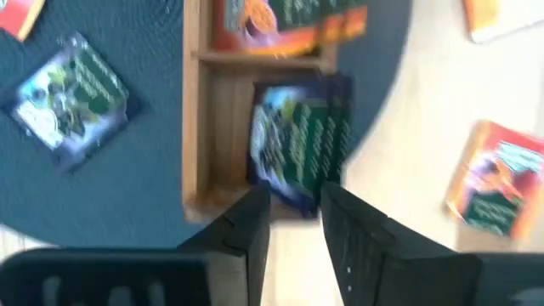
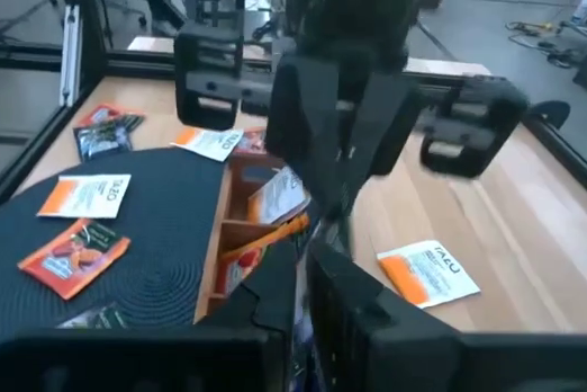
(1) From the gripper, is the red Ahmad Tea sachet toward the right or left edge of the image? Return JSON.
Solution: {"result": "left"}
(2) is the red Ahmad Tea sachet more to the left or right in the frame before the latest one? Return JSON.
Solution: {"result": "right"}
